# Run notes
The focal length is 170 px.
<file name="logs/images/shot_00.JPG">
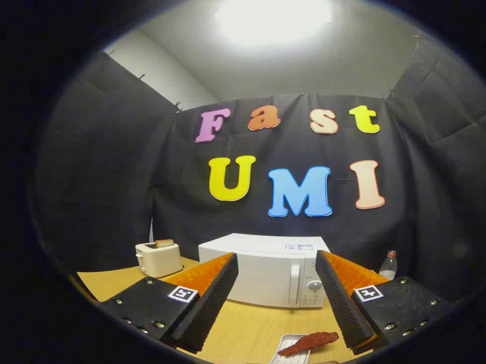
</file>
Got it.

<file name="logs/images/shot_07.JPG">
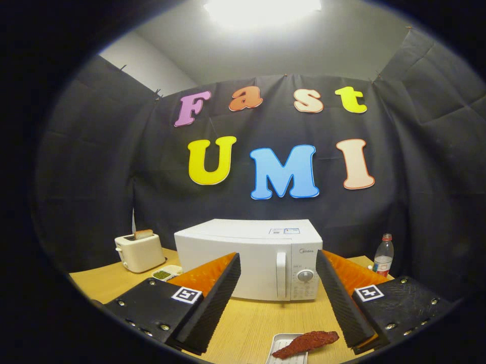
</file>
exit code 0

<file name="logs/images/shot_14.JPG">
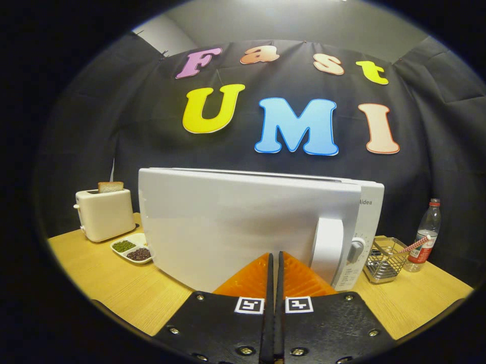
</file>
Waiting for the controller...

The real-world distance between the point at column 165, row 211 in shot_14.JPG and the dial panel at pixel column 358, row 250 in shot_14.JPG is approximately 259 millimeters.
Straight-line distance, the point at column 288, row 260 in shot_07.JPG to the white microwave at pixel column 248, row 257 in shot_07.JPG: 93 millimeters.
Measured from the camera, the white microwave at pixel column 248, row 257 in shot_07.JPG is 351 millimeters away.
